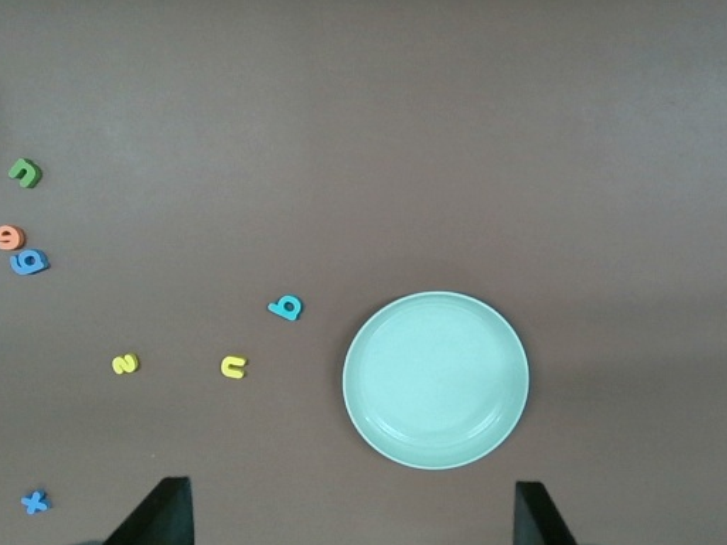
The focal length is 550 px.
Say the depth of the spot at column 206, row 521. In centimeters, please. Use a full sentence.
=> The spot at column 206, row 521 lies at roughly 63.6 centimeters from the camera.
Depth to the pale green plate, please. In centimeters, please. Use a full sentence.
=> From the lens, the pale green plate is about 59.7 centimeters away.
